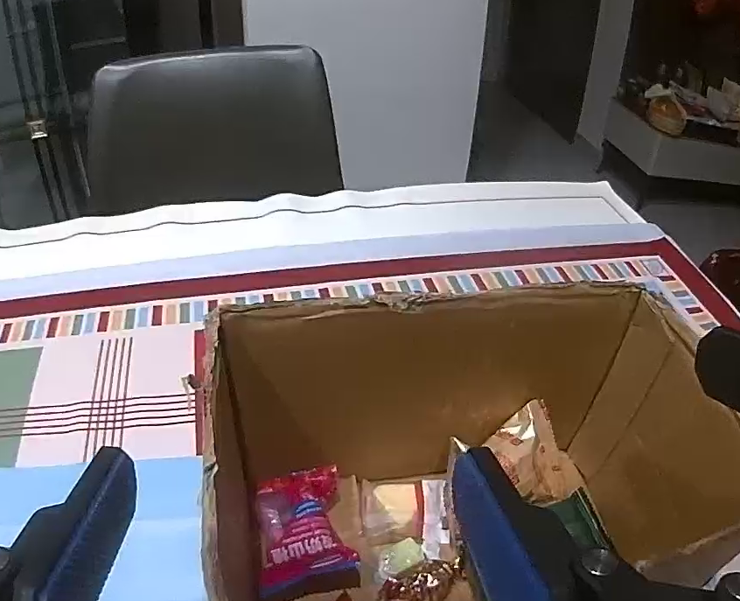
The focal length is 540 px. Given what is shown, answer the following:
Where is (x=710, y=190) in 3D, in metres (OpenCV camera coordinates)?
(1.739, -0.553, 2.285)

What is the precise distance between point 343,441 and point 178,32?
121.0 cm

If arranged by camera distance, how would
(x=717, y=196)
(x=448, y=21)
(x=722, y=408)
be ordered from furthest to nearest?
(x=717, y=196), (x=448, y=21), (x=722, y=408)

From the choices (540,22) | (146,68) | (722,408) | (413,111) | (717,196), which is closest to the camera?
(722,408)

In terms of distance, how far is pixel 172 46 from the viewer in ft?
3.81

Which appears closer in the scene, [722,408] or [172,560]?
[722,408]

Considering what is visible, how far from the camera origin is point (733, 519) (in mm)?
197

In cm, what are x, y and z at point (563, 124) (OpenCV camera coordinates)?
(110.2, -97.0, 276.1)

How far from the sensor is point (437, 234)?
0.56m

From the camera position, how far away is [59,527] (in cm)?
7.7

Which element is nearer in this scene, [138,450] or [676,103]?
[138,450]

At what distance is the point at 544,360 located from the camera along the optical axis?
28.8 cm

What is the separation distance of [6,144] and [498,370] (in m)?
1.50

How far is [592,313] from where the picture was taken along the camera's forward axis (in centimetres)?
27.3

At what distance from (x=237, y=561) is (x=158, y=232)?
0.43 m

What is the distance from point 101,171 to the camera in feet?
2.40

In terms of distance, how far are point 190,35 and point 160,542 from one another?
122.4 centimetres

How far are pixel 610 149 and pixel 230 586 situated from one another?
2.66 meters

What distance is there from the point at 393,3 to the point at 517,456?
1.15m

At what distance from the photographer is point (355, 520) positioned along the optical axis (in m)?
0.30

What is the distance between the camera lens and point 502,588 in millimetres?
87

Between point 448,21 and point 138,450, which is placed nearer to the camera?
point 138,450

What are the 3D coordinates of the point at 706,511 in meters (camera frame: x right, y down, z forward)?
(0.174, 0.102, 0.218)
